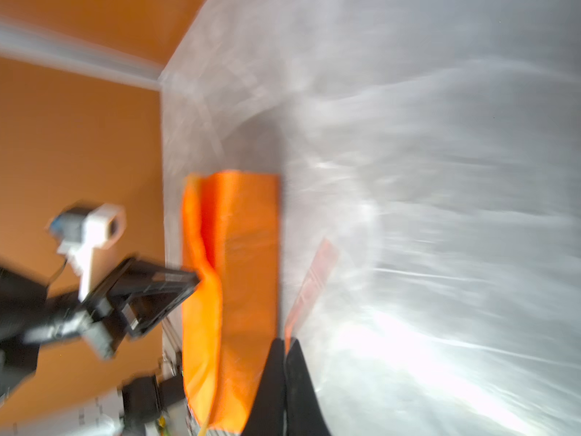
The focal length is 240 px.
1. The spot at pixel (140,182) — depth (centimetres)? Leave out the unit.
74.9
2. Judge whether the spot at pixel (491,23) lies more than 7 cm away from the camera. Answer yes or no.
yes
3. Distance of the spot at pixel (203,325) from the lens (centimetres)? Leave out the unit.
27.9
4. how much deeper in the frame is the spot at pixel (53,263) than the spot at pixel (462,340)
In centimetres, please. Leave out the unit.
49.8
5. Quick check: how far is the spot at pixel (53,263) from the spot at pixel (203,325) (centimetres)? Leave out the unit.
66.0
6. Of the spot at pixel (13,61) and the spot at pixel (115,331), which sits deeper in the scene?
spot at pixel (13,61)
